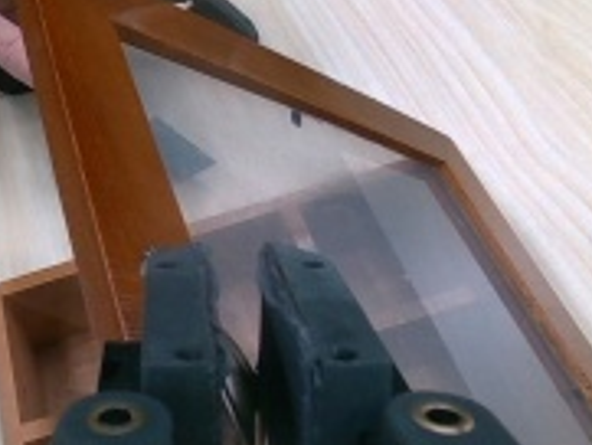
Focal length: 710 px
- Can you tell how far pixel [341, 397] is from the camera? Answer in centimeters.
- approximately 7.7 cm
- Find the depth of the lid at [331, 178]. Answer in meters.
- approximately 0.261 m
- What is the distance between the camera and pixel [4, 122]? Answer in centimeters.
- approximately 39.8 cm
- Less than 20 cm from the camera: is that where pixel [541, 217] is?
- no
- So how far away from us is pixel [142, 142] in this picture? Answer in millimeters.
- approximately 178 mm
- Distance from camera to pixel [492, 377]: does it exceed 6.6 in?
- yes
